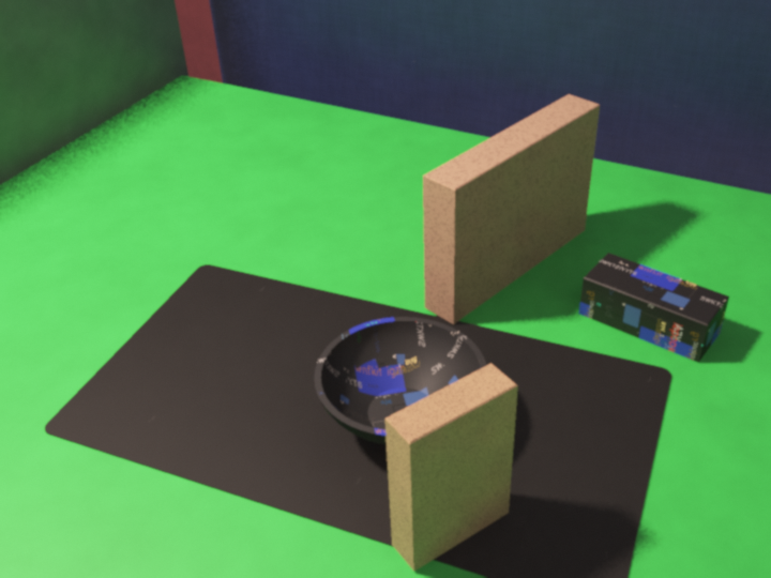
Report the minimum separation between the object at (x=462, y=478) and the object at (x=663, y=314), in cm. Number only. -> 19.3
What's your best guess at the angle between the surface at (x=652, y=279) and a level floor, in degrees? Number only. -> 0
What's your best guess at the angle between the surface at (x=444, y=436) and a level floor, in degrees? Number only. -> 90
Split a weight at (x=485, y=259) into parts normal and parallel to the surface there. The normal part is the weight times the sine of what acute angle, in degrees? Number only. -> 0
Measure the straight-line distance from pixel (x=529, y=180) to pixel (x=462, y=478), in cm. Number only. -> 27.8
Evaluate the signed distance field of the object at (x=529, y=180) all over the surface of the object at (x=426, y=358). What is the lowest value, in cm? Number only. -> 4.9
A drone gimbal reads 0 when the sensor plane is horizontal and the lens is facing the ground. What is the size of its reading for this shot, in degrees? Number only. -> 53
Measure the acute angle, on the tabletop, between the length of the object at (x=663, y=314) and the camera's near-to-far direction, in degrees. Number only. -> 50
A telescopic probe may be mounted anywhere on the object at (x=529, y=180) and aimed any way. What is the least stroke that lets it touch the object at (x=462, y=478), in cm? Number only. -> 16.5
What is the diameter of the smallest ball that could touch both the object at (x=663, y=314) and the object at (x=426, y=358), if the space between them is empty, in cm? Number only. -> 12.1
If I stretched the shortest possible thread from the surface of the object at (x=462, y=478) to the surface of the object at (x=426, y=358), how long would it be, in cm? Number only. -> 2.6
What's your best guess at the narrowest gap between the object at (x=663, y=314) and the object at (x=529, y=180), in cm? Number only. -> 5.9
